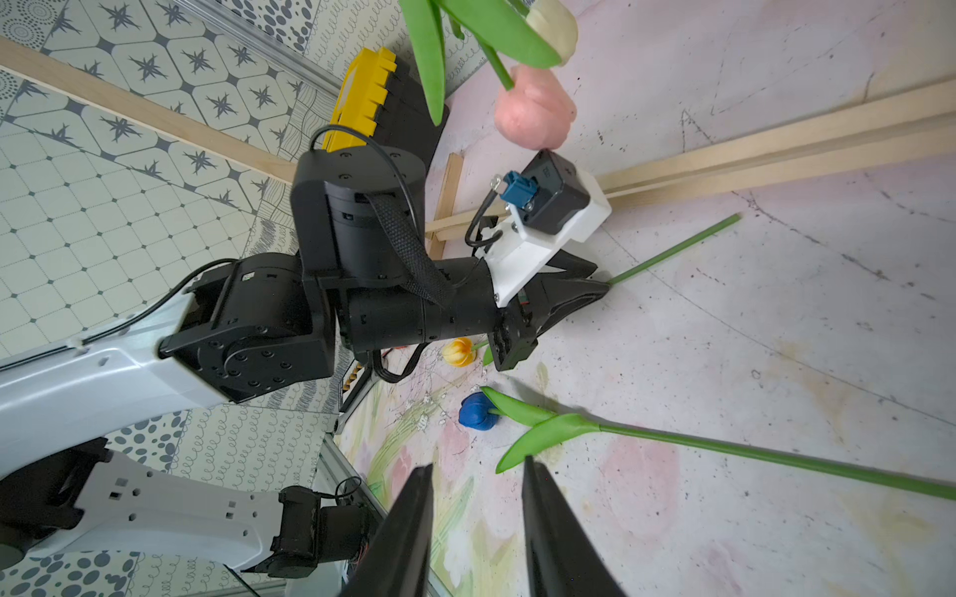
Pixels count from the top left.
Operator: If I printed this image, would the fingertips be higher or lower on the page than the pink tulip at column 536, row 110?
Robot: lower
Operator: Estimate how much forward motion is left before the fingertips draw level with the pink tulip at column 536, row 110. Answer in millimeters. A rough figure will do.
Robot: approximately 158 millimetres
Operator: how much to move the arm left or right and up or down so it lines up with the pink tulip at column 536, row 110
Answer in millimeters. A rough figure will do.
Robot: right 35 millimetres, up 89 millimetres
